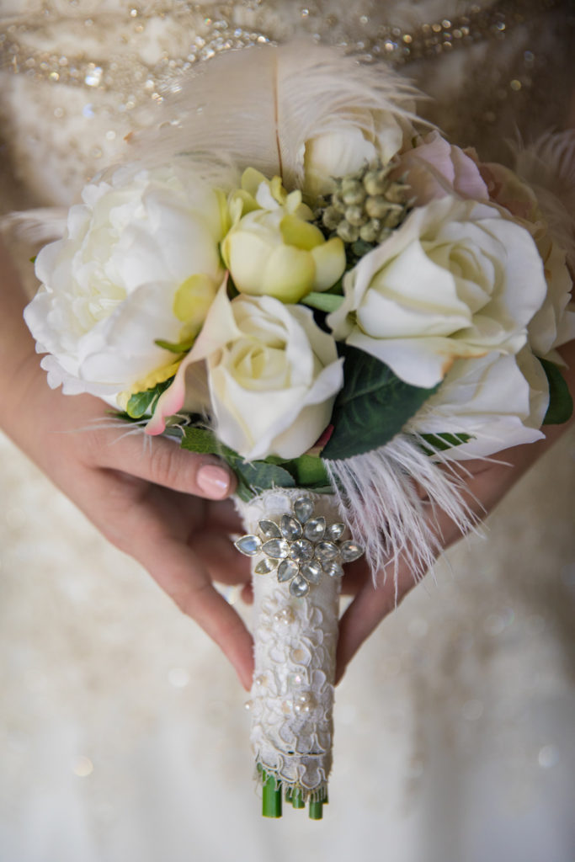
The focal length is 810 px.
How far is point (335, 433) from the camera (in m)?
0.286
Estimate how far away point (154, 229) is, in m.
0.249
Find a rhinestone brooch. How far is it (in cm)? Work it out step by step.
Position in the image: (300, 547)
Endpoints: (236, 545), (363, 551)
Size in the image = √((363 - 236)² + (551 - 545)²) = 127 px
Actual size ≈ 5.1 cm
Depth = focal length × actual size / size in the image = 810 × 5.1 / 127 = 32.5 cm
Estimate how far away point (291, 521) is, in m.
0.320
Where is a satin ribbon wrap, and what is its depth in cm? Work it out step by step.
Position in the image: (294, 659)
Endpoints: (286, 492), (304, 796)
Size in the image = √((304 - 286)² + (796 - 492)²) = 305 px
Actual size ≈ 12.6 cm
Depth = focal length × actual size / size in the image = 810 × 12.6 / 305 = 33.5 cm
